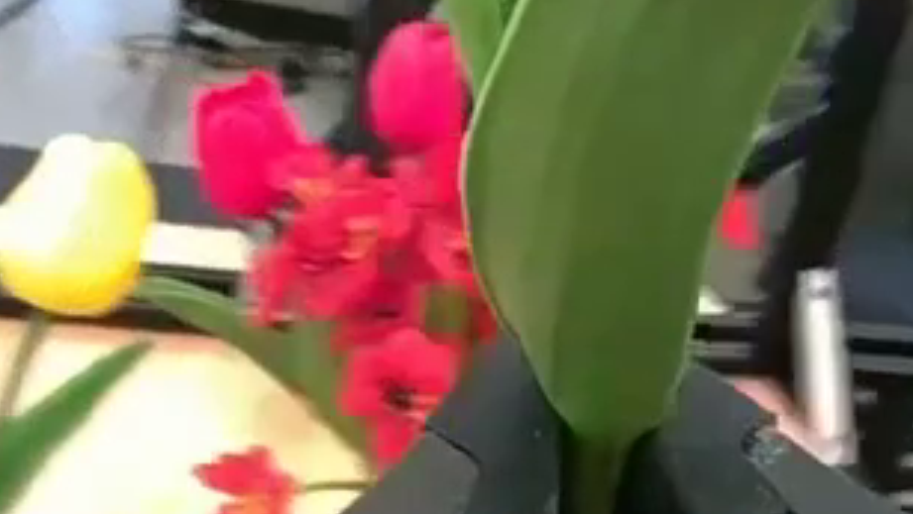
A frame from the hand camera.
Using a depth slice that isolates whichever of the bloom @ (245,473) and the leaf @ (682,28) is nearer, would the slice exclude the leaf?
no
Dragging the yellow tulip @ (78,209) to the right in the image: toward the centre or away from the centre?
toward the centre
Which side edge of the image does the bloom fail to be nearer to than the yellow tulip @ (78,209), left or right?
left
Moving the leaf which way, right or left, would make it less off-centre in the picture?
left
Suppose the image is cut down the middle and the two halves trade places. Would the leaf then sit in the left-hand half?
yes
